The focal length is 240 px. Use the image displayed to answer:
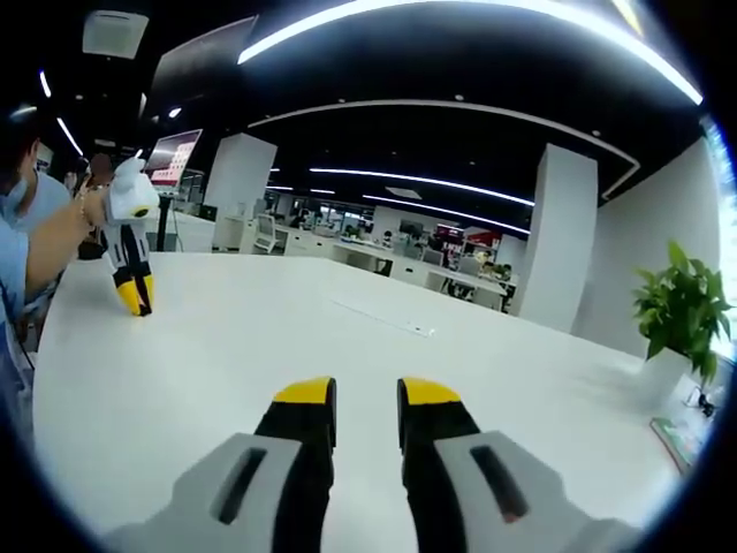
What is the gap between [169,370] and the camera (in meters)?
0.161

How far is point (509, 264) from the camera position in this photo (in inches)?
152.70

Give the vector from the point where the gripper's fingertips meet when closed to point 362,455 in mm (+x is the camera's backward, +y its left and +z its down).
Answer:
(-21, 16, 83)

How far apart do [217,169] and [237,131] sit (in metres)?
0.866

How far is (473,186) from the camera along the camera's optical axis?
379.2 cm

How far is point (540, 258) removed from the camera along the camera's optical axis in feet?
6.240

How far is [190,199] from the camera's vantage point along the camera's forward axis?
417.8 centimetres

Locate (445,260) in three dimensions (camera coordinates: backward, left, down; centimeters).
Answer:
(-411.6, -134.8, -23.6)

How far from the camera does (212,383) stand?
0.574ft

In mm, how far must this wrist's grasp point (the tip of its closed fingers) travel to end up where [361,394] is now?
126

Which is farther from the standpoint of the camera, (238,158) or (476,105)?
(238,158)

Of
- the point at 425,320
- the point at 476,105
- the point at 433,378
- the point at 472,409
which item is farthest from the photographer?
the point at 476,105

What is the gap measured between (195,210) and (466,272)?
5.302 metres

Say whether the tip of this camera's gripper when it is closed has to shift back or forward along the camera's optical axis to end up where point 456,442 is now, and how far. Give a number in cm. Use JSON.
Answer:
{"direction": "back", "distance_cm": 6.9}

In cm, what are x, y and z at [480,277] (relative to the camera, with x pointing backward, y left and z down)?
(-374.9, -187.3, 4.4)

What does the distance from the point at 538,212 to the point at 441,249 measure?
218.8cm

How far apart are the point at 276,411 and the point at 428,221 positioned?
4.555 m

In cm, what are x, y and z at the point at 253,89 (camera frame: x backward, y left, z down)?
(-226.4, 151.0, -245.5)

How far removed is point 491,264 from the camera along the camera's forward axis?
3998 mm

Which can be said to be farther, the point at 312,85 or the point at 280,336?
the point at 312,85

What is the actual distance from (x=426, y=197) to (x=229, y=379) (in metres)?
4.545

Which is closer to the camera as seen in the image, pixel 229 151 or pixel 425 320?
pixel 425 320

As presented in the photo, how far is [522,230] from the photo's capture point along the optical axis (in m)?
3.660

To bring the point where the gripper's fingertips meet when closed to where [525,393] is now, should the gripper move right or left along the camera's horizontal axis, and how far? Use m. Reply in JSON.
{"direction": "right", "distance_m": 0.223}

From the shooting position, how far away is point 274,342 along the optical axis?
290 millimetres

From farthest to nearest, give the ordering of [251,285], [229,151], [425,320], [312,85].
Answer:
[229,151] > [312,85] > [425,320] > [251,285]

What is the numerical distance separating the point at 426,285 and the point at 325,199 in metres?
2.951
